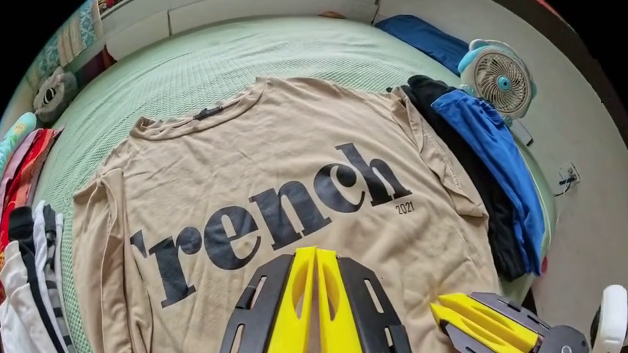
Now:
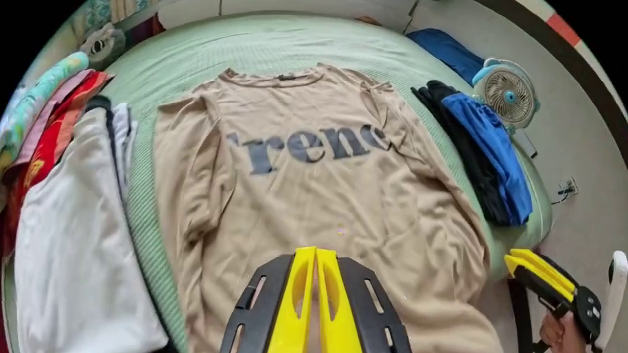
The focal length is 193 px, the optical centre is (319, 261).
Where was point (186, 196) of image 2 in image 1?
[108, 343]
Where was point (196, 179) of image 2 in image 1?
[112, 318]
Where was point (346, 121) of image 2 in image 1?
[292, 169]
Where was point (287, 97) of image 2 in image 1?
[207, 146]
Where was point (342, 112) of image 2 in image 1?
[287, 154]
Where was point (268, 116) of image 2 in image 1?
[181, 189]
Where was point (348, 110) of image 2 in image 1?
[296, 148]
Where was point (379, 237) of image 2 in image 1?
out of view
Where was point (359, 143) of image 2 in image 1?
[313, 207]
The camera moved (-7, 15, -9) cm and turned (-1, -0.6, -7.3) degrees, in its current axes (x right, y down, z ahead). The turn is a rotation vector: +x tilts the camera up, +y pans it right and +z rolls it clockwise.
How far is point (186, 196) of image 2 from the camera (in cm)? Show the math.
Match in image 1: (108, 343)
Lens distortion: too large to triangulate
Depth ≈ 22.1 cm
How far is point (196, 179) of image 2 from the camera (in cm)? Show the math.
Match in image 1: (112, 318)
Lens distortion: too large to triangulate
Depth ≈ 23.0 cm
